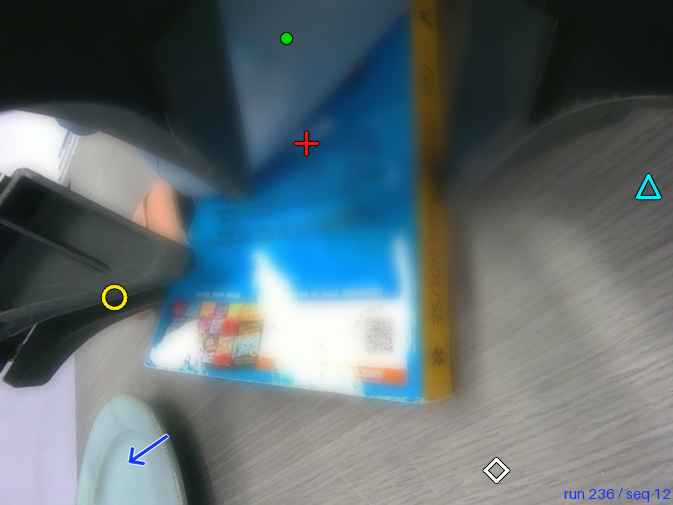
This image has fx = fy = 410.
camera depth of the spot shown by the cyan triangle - 0.108 m
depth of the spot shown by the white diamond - 0.126 m
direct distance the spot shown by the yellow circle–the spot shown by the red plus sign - 0.106 m
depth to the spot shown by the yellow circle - 0.176 m
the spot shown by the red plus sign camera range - 0.181 m
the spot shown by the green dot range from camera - 0.148 m
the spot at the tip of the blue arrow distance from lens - 0.302 m
